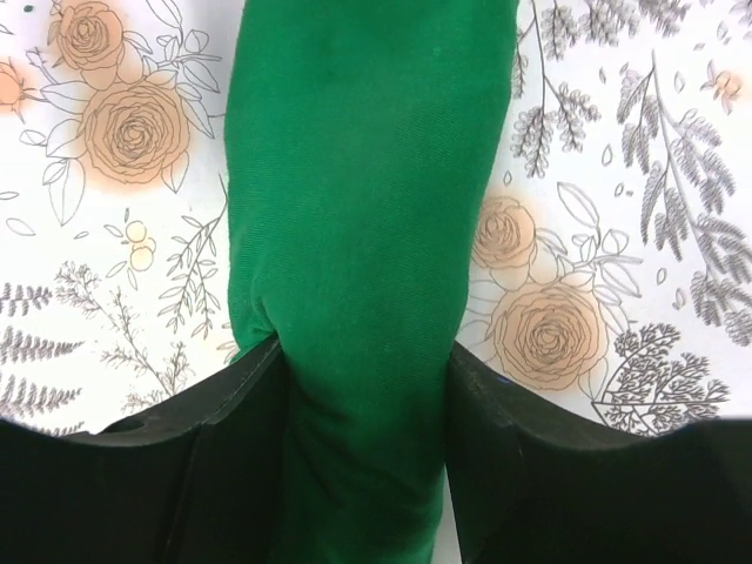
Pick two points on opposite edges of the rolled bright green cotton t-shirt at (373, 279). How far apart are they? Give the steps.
Real size ≈ 6.8 cm
Endpoints: (230, 267), (467, 288)
Size in the image = √((467 − 230)² + (288 − 267)²) = 238 px
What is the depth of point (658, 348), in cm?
16.5
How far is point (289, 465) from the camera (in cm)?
12.3
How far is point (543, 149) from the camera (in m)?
0.167
